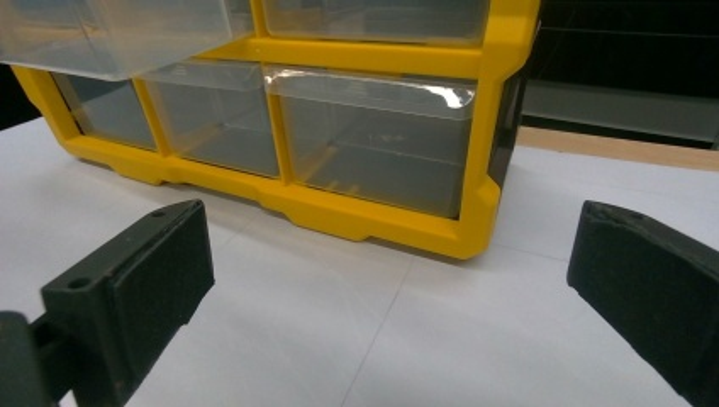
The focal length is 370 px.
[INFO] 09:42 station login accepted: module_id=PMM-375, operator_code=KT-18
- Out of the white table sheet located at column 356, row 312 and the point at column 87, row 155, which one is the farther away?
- The point at column 87, row 155
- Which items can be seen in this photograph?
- A yellow organizer with clear drawers, a white work surface, and two dark gripper fingers.
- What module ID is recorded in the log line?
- PMM-375
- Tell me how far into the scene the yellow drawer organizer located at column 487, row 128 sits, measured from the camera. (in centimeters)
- 16.6 cm
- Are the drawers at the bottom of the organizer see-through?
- Yes, they are transparent.
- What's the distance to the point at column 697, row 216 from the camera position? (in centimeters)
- 24.4 cm
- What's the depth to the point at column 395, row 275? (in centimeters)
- 21.5 cm
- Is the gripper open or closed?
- Open.
